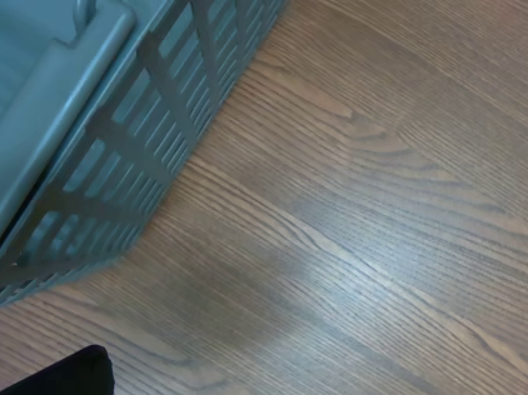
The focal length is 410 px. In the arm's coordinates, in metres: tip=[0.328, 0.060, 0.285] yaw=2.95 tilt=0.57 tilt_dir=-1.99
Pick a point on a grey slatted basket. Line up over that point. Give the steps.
Grey slatted basket: pixel (39, 195)
Spot straight below the gripper: (272, 291)
Gap right in the image ~ -0.092 m
Gap up in the image ~ 0.049 m
Image right, in the arm's axes = (cos(yaw), sin(yaw)) = (cos(2.95), sin(2.95)) = (-0.982, 0.190)
Image up, in the arm's axes = (-sin(yaw), cos(yaw)) = (-0.190, -0.982)
Move = gap right * image right + gap up * image up = -0.092 * (-0.982, 0.190) + 0.049 * (-0.190, -0.982) = (0.081, -0.066) m
New position = tip + move = (0.328, 0.060) + (0.081, -0.066) = (0.409, -0.006) m
Length of the move = sqrt(0.081**2 + (-0.066)**2) = 0.104 m
Lined up to begin with (within 0.02 m)? 0.104 >= 0.02, so no
